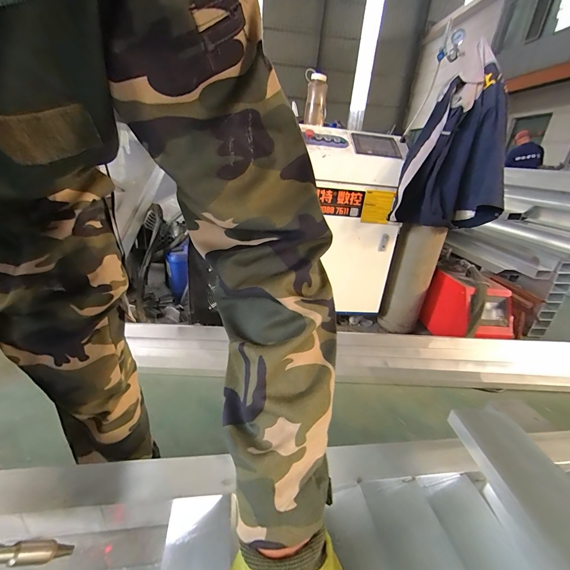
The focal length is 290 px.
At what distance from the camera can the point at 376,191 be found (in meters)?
1.267

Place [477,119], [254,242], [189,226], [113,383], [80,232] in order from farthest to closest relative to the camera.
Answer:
[477,119]
[113,383]
[80,232]
[189,226]
[254,242]

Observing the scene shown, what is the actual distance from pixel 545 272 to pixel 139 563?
2139 mm

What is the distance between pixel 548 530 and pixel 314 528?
228mm

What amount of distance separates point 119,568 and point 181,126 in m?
0.439

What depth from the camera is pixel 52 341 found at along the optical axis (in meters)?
0.445

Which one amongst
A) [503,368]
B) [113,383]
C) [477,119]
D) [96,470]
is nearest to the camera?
[96,470]

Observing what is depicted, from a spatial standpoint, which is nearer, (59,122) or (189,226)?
(59,122)

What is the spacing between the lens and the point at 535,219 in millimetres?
1755

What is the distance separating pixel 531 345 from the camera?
4.527ft

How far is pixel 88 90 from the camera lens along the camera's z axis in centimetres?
17.5

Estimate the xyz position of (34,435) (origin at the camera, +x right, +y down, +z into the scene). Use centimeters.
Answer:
(-78.2, 47.1, 90.2)

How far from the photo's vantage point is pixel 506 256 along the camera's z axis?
1.770m

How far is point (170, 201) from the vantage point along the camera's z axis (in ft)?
6.405

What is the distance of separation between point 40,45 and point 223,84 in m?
0.095

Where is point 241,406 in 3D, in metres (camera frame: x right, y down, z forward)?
(-0.041, 0.113, 0.269)

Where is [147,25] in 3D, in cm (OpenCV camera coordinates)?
(-7.1, -13.5, 15.0)

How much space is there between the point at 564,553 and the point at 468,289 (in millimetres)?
1348

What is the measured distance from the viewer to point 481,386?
1255 mm

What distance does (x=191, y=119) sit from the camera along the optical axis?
0.194 m

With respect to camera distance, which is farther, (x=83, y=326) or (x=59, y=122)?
(x=83, y=326)

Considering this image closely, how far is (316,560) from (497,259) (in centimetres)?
211.3

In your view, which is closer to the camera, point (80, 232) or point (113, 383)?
point (80, 232)
